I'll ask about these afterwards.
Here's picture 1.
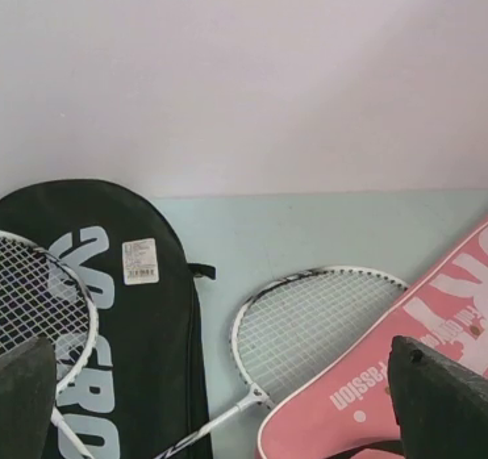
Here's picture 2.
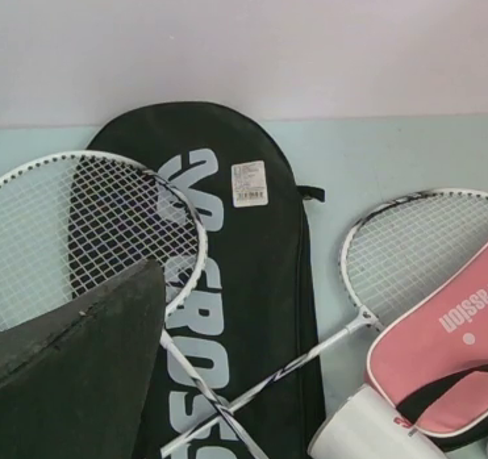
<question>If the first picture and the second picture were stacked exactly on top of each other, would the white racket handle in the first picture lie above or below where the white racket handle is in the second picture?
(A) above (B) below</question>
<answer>B</answer>
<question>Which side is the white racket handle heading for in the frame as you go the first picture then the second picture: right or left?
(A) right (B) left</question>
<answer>A</answer>
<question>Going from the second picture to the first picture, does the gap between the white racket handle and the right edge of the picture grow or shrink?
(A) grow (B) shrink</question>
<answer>A</answer>
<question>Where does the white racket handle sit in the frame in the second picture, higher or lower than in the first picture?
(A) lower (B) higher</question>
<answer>B</answer>
